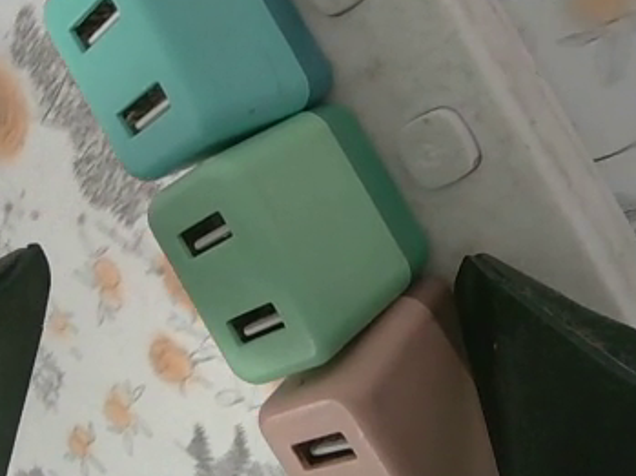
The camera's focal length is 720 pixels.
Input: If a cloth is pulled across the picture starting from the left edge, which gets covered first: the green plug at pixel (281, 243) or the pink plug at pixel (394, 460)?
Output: the green plug
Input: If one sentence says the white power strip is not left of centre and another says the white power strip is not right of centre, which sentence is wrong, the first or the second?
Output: the second
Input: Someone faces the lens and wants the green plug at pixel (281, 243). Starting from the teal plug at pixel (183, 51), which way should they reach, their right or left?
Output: left
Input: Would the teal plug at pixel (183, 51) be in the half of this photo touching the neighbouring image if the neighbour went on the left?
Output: yes
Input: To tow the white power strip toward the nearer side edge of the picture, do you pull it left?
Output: no
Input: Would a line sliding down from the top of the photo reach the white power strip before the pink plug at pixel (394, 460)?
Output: yes
